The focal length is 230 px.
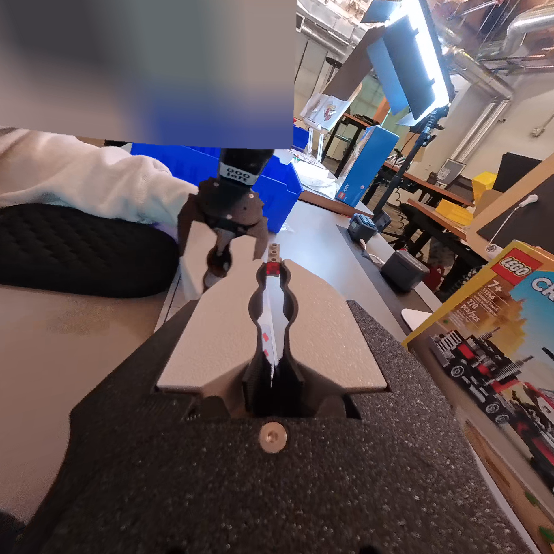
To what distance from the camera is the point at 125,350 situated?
0.666ft

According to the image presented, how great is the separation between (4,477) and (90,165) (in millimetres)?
288

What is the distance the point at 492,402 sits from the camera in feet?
0.797

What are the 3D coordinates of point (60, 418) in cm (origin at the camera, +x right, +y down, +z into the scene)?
(-14.4, 9.4, 15.5)

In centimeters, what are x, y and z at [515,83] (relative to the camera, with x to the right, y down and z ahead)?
(437.4, -355.8, 426.8)

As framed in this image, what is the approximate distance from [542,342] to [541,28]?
4.880 m

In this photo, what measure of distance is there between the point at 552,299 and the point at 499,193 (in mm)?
1805

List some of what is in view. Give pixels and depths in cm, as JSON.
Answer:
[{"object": "black cushion", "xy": [75, 248], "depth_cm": 24.1}, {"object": "small red brick", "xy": [272, 269], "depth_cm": 13.4}]

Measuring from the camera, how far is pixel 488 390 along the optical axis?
0.248 m

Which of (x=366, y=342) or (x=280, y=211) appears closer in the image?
(x=366, y=342)

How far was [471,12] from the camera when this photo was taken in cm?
362.0

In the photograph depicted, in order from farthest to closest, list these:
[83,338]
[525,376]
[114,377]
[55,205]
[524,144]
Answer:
[524,144], [55,205], [525,376], [83,338], [114,377]

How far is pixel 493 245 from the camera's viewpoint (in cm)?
33.8

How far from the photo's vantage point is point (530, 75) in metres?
4.076

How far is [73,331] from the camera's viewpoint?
19.9 centimetres

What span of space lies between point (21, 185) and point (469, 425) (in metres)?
0.577

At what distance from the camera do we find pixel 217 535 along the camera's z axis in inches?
1.50

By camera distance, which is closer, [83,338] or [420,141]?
[83,338]
